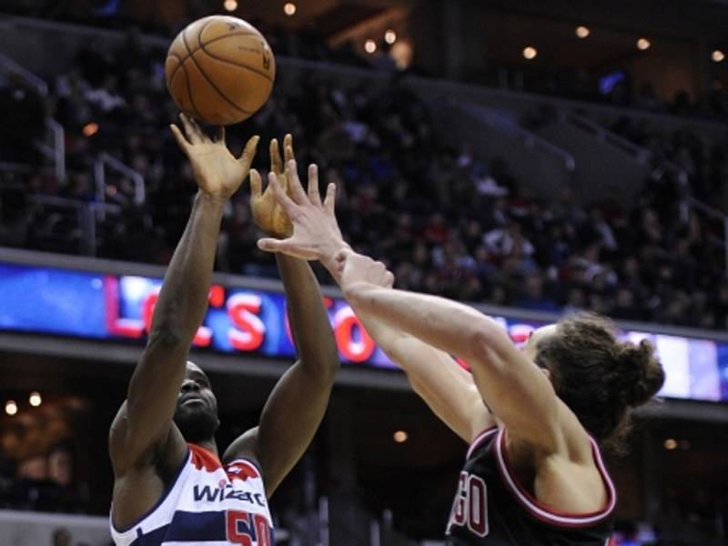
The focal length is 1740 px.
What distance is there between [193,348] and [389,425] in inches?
254

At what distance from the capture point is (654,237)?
2320cm

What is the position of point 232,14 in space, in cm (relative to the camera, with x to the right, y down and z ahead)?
(-213, -420, 2819)

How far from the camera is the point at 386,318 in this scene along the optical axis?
3.99 metres

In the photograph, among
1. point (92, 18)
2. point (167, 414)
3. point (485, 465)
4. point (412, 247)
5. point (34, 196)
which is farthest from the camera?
point (92, 18)

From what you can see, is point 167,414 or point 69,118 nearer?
point 167,414

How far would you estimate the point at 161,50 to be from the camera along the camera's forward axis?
2305 cm

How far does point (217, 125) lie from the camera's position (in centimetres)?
533

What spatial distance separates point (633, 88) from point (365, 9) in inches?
227

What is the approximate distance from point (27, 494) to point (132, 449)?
1151 cm

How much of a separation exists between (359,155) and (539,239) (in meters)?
2.59

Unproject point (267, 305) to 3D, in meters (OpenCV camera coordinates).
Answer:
(-0.95, 0.32, 17.28)

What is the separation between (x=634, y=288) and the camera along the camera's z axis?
20.7 m

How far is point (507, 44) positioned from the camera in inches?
1224

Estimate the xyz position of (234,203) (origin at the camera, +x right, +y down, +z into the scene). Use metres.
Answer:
(-1.36, -0.73, 18.19)

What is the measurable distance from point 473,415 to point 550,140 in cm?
2314

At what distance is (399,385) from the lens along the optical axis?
61.4 feet

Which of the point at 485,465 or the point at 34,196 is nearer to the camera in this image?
the point at 485,465

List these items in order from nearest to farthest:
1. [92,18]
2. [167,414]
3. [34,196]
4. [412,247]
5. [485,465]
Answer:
[485,465] → [167,414] → [34,196] → [412,247] → [92,18]

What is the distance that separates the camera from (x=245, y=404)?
20.0 metres

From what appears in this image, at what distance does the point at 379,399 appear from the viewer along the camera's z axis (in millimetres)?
21531

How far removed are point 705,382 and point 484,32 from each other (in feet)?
37.6

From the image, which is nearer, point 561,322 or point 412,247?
point 561,322
